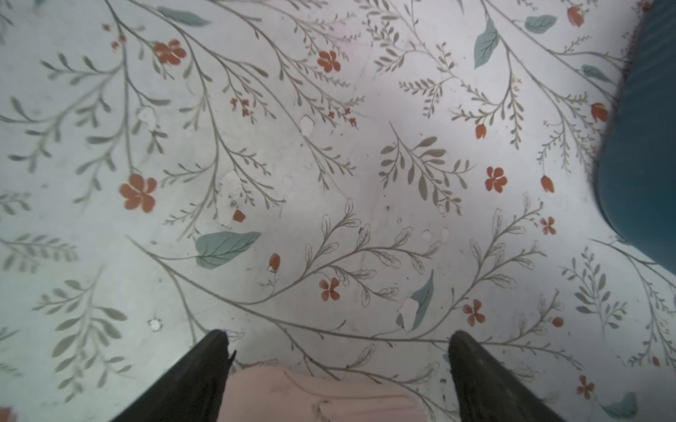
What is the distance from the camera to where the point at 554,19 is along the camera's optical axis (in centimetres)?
19.5

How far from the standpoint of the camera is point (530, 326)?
0.159 meters

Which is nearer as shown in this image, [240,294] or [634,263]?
[240,294]

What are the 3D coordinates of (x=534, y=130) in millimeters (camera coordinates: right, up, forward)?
(138, 53, 178)

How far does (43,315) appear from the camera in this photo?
120 mm

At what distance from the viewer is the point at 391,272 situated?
0.148 m

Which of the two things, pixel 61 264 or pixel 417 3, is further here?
pixel 417 3

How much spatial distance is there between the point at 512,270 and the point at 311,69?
0.564 feet

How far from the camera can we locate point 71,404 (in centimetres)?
11.8

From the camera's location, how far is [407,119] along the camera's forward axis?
162 millimetres

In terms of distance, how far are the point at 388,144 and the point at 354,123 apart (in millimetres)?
24

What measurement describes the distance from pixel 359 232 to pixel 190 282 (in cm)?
9.2

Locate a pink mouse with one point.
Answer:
(321, 401)

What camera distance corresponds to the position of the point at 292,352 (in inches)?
5.31

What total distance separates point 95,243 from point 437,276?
0.597 ft

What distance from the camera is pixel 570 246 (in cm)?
17.0

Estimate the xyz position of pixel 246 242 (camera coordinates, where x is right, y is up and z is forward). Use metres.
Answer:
(-0.049, -0.016, 0.137)

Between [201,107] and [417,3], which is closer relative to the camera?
[201,107]
